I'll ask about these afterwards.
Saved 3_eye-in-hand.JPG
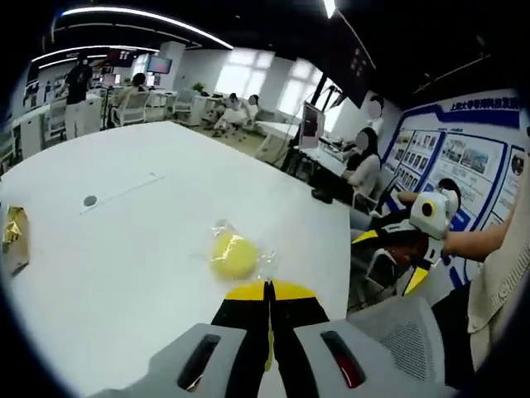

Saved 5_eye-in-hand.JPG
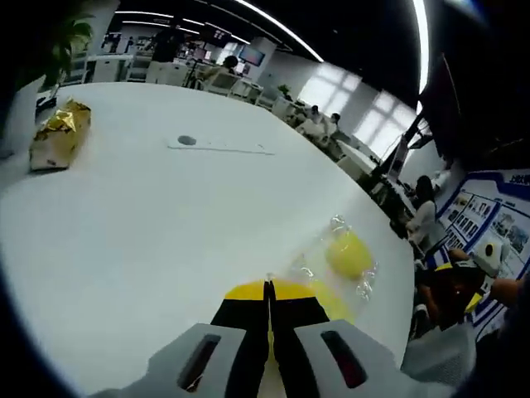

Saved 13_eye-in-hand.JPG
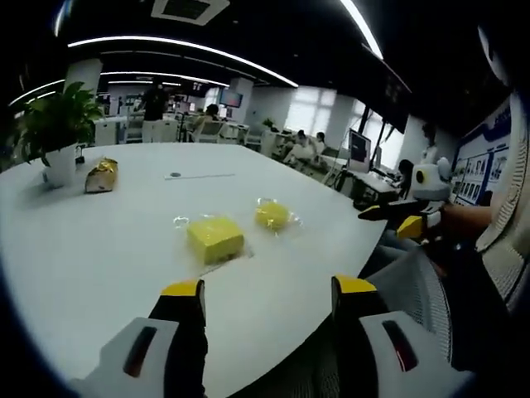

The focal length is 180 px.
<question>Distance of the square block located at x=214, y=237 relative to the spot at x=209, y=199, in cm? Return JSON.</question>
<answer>{"value_cm": 22.1}</answer>
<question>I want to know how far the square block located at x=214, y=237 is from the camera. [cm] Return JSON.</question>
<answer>{"value_cm": 27.9}</answer>
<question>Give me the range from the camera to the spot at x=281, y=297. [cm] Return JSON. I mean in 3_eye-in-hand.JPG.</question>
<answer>{"value_cm": 7.8}</answer>
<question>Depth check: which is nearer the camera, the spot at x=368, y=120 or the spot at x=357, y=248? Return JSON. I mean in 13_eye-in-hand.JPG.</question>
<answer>{"value": "spot at x=357, y=248"}</answer>
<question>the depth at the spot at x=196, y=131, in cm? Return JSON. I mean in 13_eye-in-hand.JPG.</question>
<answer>{"value_cm": 267.9}</answer>
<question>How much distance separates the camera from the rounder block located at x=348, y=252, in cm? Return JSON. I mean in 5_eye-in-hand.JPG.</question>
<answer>{"value_cm": 23.3}</answer>
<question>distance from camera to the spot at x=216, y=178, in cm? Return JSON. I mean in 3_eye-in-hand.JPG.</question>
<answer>{"value_cm": 54.7}</answer>
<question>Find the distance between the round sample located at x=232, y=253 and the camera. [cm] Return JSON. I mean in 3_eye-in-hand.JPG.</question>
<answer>{"value_cm": 27.7}</answer>
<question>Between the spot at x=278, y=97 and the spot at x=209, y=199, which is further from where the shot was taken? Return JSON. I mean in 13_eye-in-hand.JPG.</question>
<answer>{"value": "spot at x=278, y=97"}</answer>
